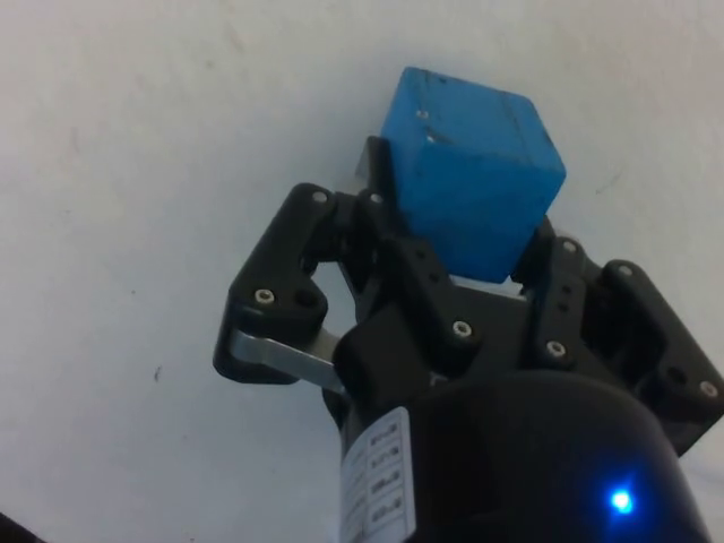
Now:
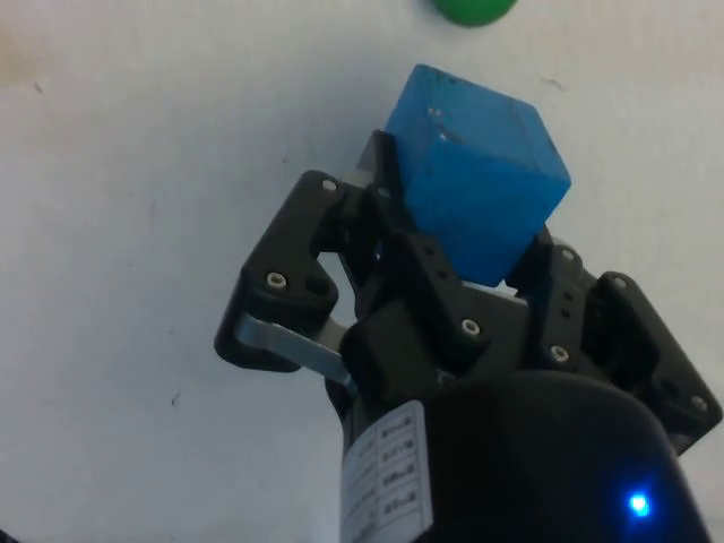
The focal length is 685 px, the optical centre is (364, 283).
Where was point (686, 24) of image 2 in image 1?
out of view
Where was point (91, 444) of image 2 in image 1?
[80, 426]
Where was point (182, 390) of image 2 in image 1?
[162, 363]
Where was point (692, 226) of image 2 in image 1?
out of view
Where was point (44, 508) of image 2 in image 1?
[51, 499]
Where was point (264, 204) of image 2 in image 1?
[200, 123]
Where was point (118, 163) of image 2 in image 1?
[24, 82]
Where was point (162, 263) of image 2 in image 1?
[102, 206]
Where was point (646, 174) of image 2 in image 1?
[683, 46]
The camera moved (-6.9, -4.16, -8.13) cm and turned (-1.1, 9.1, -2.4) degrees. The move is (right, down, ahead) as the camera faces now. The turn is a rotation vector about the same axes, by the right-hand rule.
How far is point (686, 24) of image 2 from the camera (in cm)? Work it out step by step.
Same point in image 1: out of view, so can't triangulate
Depth ≈ 33.9 cm
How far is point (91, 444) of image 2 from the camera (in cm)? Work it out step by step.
Same point in image 1: (80, 426)
Lens distortion: small
With the camera's turn undone = (80, 426) rotated by (1.1, -9.1, 2.4) degrees = (-62, 409)
Parallax in x = -62 - 91 = -153 px
Pixels from centre = -62 - 364 = -426 px
Depth = (focal length * move right - pixels from centre * move ahead) / parallax = (685 * (-6.9) - (-426) * (-8.13)) / (-153) = (-4726.5 - 3463.38) / (-153) = -8189.88 / (-153) = 53.5 cm
